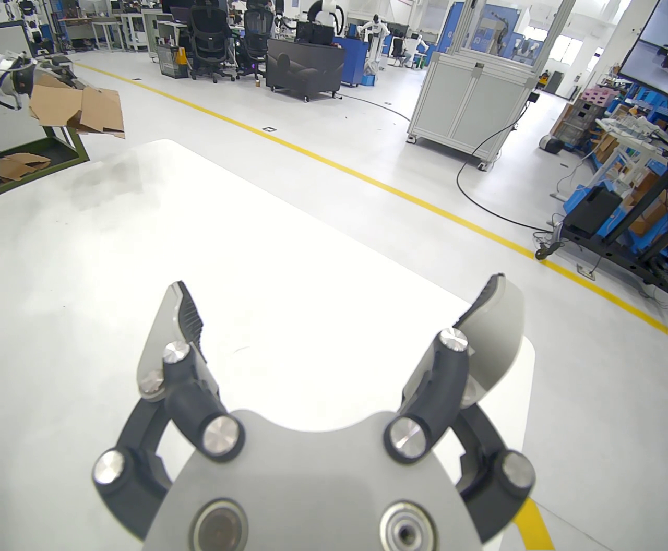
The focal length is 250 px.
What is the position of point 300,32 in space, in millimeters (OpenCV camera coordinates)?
(-272, -2818, 2862)

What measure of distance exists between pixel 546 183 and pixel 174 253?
364.7cm

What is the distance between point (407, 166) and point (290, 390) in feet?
7.998

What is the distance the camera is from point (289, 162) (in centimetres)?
204.2

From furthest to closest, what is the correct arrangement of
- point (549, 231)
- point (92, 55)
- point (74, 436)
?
point (92, 55)
point (549, 231)
point (74, 436)

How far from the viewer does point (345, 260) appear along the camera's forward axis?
457mm

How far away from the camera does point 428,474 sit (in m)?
0.051

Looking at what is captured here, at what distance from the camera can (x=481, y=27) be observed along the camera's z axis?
6.620 feet

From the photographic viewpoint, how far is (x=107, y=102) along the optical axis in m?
0.490

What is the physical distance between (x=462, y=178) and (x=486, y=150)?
17.06 inches

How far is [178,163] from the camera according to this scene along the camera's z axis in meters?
0.611

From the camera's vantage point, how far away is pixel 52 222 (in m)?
0.427

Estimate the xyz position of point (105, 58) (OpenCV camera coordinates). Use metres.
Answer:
(-3.685, -3.524, 3.839)

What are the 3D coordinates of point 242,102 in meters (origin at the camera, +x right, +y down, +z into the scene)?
(-0.985, -2.001, 2.988)

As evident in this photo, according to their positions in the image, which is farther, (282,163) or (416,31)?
(416,31)

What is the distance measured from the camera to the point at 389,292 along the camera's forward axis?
1.367 ft

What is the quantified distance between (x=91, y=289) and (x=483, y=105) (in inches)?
118.19

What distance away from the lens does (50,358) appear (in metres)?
0.283

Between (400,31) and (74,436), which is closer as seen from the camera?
(74,436)

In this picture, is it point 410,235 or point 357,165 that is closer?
point 410,235

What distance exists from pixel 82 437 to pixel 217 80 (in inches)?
181.83

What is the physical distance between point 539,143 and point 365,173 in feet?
11.277

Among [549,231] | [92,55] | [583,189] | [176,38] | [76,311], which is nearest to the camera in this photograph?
[76,311]
